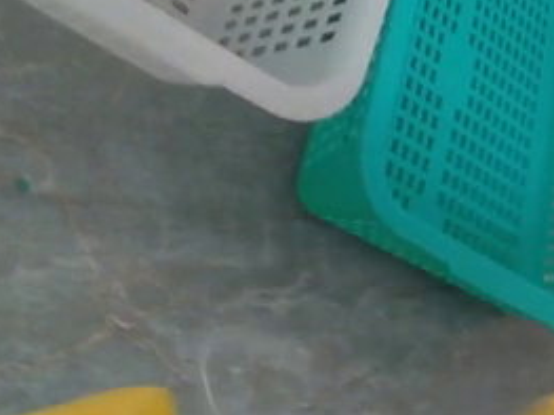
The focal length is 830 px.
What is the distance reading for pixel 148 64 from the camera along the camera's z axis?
0.395 metres

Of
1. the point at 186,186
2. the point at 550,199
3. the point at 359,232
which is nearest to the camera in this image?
the point at 186,186

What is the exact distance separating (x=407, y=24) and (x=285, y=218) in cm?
12.9

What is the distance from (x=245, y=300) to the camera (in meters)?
0.425

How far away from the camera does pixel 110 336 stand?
38.4 centimetres

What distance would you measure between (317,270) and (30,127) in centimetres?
16.3

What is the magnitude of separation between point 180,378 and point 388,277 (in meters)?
0.139

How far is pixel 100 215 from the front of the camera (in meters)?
0.389

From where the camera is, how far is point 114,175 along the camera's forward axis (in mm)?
395

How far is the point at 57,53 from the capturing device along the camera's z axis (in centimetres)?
38.7

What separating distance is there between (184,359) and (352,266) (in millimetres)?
111

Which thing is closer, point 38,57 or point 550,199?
point 38,57

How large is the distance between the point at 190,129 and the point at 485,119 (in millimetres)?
224

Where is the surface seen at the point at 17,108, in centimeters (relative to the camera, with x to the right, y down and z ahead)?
(-11.0, -4.3, 37.5)

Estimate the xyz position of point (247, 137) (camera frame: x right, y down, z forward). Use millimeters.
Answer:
(-14, -37, 439)

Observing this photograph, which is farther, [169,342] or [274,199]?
[274,199]

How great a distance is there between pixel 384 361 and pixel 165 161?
167mm

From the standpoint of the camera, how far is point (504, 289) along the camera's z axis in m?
0.380

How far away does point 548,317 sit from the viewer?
1.302ft

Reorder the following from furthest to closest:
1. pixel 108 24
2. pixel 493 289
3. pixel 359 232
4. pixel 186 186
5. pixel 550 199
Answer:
pixel 550 199 → pixel 359 232 → pixel 186 186 → pixel 493 289 → pixel 108 24

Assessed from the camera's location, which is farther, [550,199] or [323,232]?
[550,199]

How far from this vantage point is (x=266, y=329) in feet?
1.408

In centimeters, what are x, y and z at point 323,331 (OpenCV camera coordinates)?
(2.6, 6.5, 44.9)
